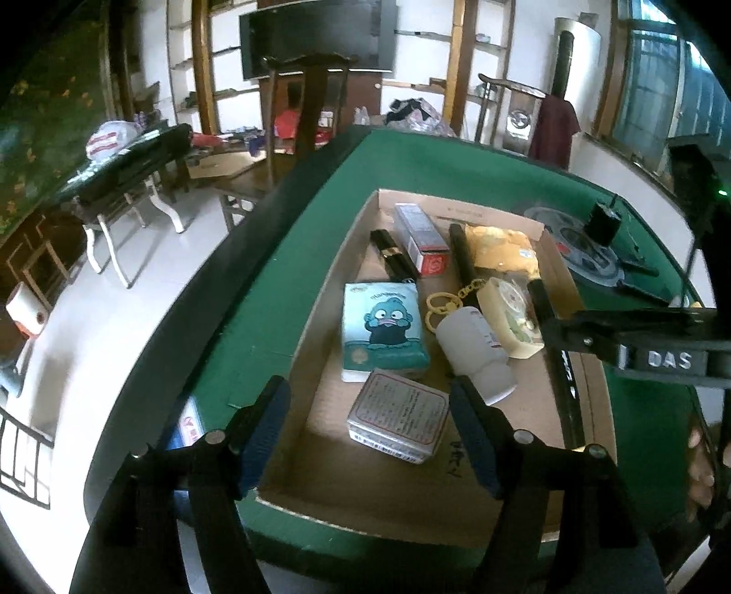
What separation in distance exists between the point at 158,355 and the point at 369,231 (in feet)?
0.744

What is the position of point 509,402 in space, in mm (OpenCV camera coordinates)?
(99, 64, 171)

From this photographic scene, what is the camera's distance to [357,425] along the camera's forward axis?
0.438ft

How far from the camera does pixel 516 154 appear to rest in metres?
0.611

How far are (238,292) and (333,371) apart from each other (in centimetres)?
11.7

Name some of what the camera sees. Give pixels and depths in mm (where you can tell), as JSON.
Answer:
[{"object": "blue cartoon tissue pack", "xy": [384, 331], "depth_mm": 184}, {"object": "white bottle", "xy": [475, 354], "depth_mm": 162}, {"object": "shallow cardboard tray", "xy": [320, 462], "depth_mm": 146}, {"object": "printed label", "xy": [396, 418], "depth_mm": 133}, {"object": "red-ended box", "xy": [423, 240], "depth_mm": 245}, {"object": "black cylinder", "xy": [603, 225]}]

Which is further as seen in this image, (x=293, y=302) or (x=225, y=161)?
(x=225, y=161)

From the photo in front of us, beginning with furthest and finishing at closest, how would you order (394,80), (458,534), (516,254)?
(394,80)
(516,254)
(458,534)

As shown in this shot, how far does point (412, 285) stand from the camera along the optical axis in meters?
0.214

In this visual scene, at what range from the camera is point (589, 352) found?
4.86 inches

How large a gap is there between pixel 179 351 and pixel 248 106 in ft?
8.473

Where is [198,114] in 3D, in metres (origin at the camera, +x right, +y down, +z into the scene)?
(-1.550, -1.807, 1.755)

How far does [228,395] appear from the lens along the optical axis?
0.173 meters

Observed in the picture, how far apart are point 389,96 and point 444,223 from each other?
2.042 meters

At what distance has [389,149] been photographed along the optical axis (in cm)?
51.4

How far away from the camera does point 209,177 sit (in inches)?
75.02

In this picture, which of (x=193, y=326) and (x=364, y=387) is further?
(x=193, y=326)

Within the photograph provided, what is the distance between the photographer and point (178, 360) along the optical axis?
0.181 m
